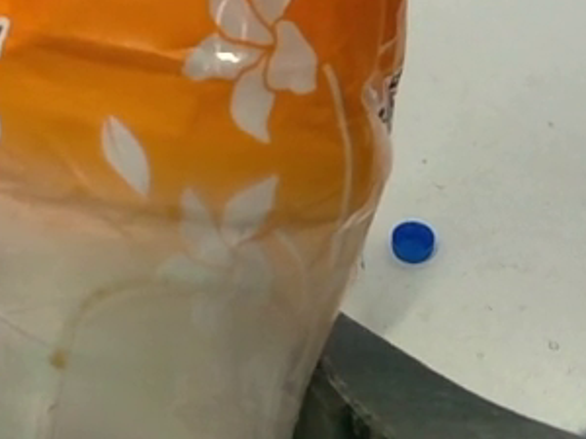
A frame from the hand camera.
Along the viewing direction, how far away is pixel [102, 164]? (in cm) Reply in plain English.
Its depth is about 6.9 cm.

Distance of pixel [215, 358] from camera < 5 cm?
No.

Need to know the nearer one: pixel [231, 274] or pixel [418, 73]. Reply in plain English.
pixel [231, 274]

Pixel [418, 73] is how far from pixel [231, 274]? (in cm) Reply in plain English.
Looks like 72.8 cm.

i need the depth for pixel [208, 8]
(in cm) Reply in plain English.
I'd say 6.7 cm.

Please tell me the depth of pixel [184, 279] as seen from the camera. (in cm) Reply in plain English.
About 7.5 cm.

